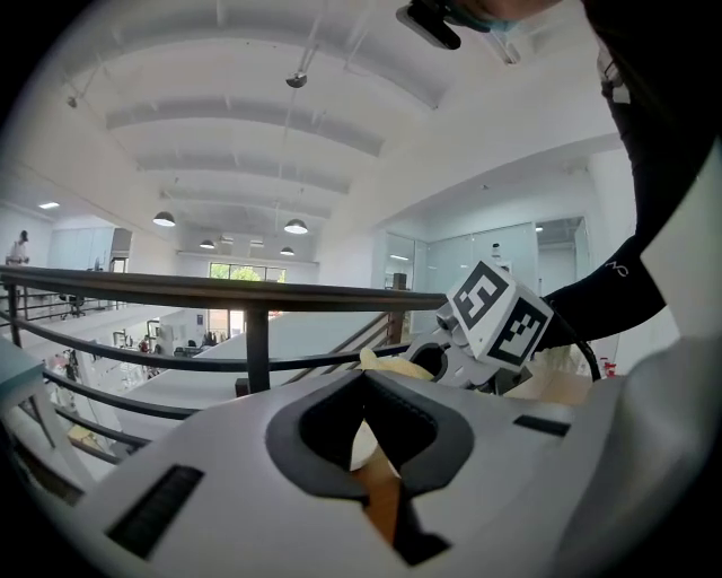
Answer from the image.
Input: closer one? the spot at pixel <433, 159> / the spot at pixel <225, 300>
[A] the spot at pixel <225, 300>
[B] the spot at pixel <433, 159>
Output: [A]
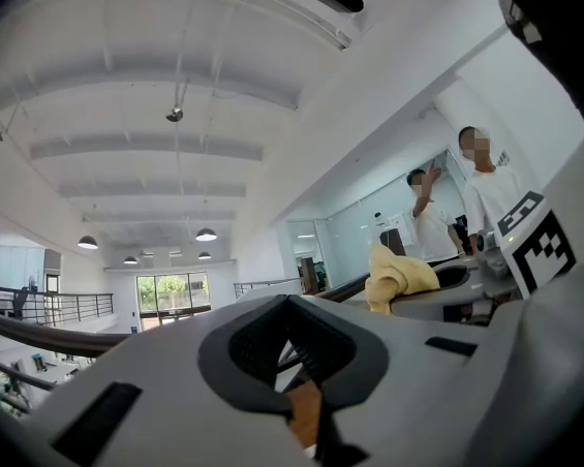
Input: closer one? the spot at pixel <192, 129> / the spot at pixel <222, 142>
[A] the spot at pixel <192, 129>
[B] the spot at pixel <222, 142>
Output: [A]
